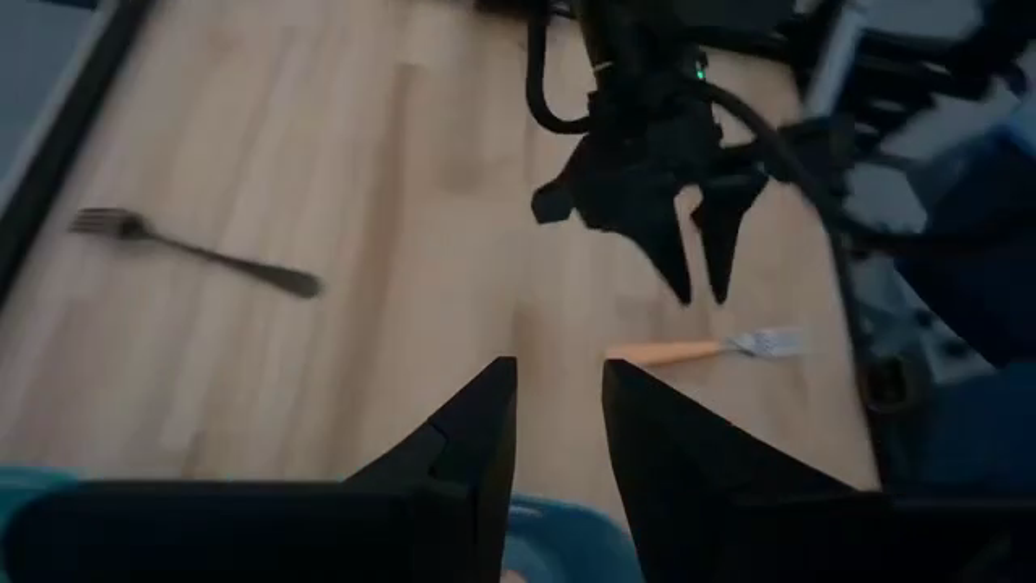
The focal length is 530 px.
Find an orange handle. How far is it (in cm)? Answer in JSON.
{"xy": [667, 353], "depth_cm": 46.6}
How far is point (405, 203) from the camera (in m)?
0.483
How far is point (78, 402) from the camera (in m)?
0.369
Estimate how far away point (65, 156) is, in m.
0.434
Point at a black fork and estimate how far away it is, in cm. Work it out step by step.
Pixel: (117, 224)
Edge pixels: (77, 213), (319, 284)
Apparent span = √((319 - 77)² + (284 - 213)²) = 252 px
Physical span ≈ 20.2 cm
Depth = focal length · physical span / apparent span = 530 · 20.2 / 252 = 42.5 cm
